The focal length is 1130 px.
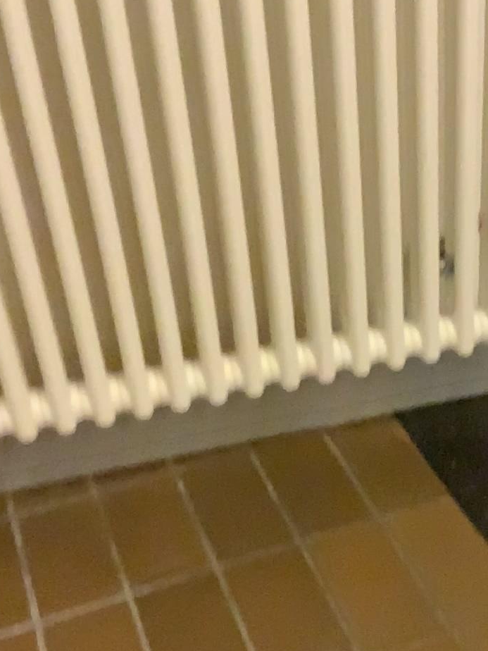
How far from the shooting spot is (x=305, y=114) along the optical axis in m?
1.22

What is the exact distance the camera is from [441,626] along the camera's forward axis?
1187 mm

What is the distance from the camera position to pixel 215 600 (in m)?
1.24

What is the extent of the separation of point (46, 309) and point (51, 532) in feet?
0.93

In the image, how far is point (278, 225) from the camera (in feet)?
4.26

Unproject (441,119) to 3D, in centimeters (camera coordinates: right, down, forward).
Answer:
(22, -23, 129)

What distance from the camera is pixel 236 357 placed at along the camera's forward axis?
1.39 metres

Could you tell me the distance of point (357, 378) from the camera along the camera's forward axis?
144cm

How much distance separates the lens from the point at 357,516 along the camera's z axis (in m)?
1.33

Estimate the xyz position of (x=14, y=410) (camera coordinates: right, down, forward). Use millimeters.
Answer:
(-271, 101, 1367)

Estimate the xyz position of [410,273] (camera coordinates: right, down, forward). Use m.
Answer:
(0.20, -0.06, 1.36)

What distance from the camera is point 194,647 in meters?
1.19

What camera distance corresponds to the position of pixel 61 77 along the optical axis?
46.3 inches
